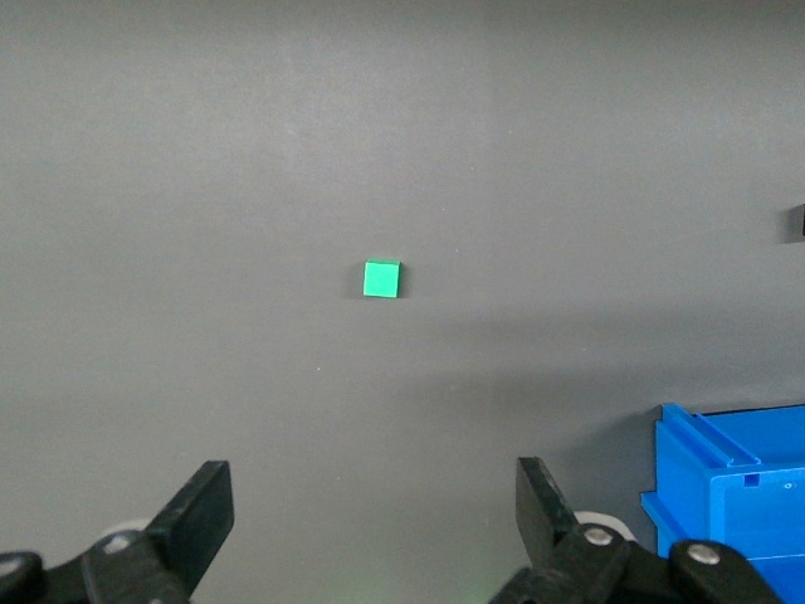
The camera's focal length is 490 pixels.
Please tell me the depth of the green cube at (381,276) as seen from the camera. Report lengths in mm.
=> 539
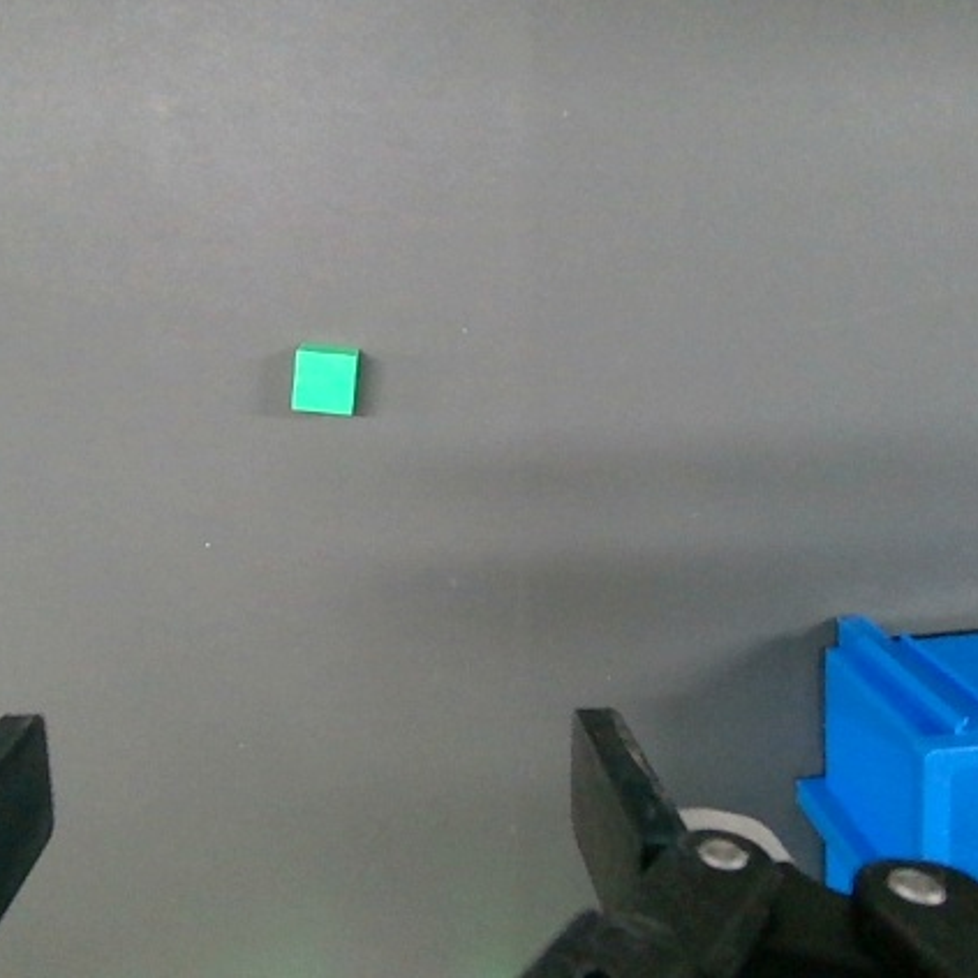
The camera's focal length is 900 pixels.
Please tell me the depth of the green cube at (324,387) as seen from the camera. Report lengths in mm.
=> 542
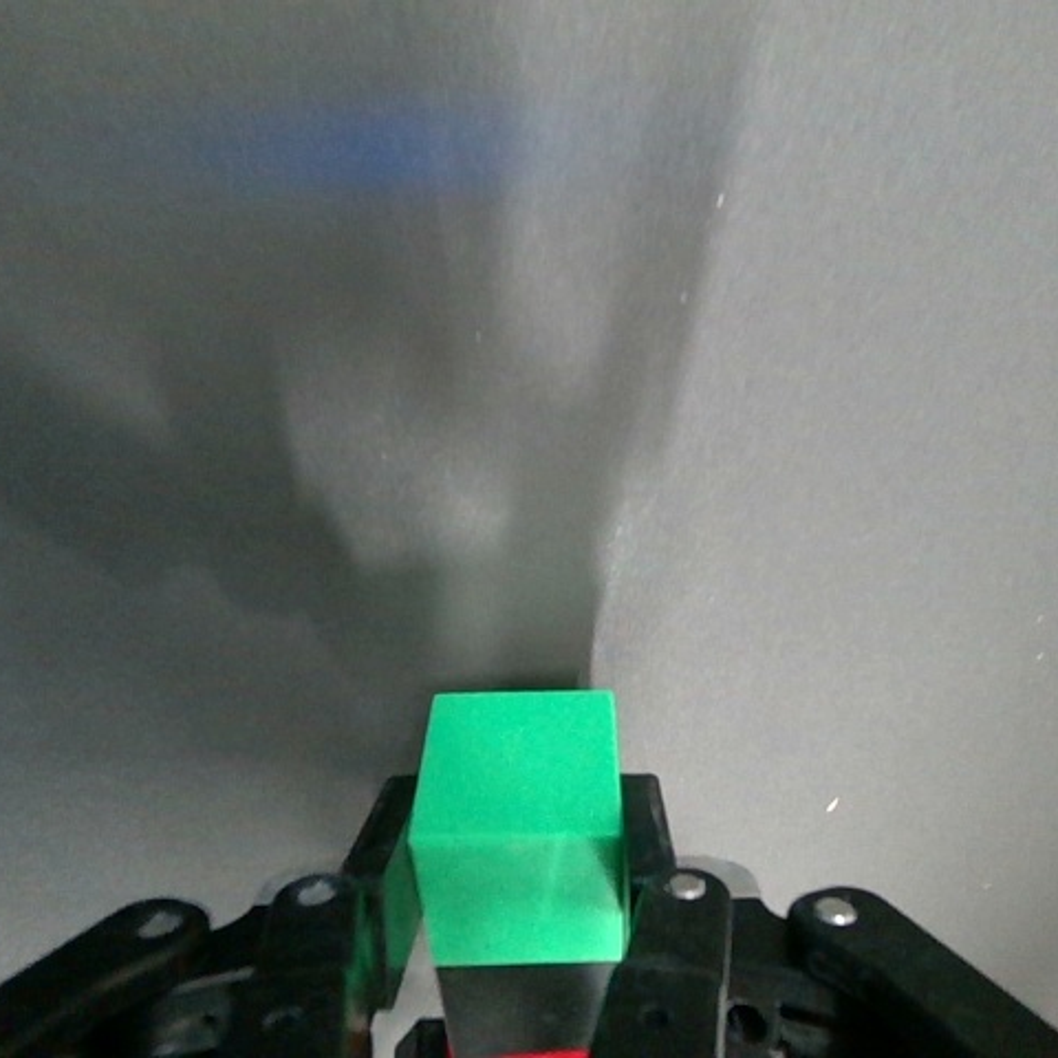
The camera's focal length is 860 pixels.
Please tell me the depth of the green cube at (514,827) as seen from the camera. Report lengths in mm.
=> 137
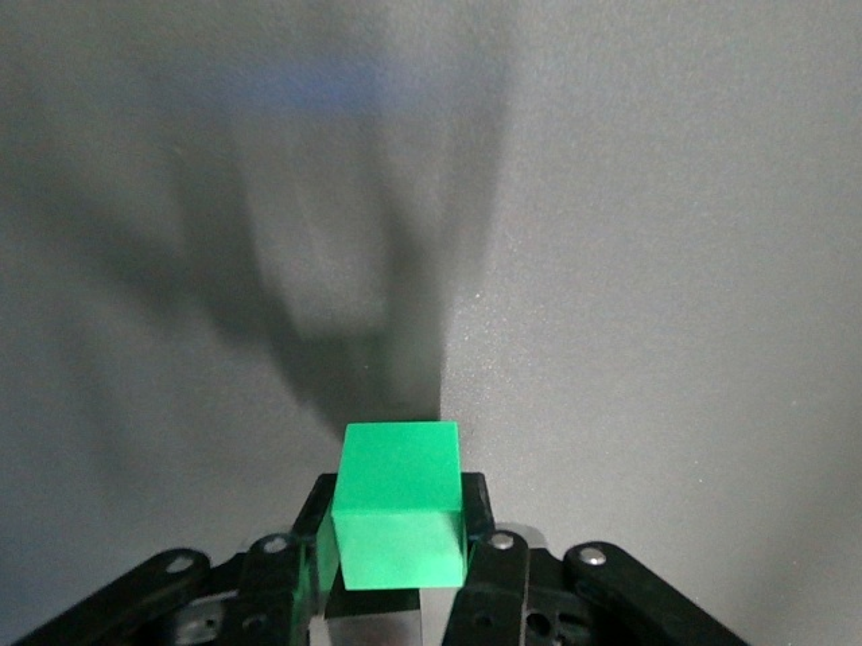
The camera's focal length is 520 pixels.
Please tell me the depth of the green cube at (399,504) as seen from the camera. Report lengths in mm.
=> 139
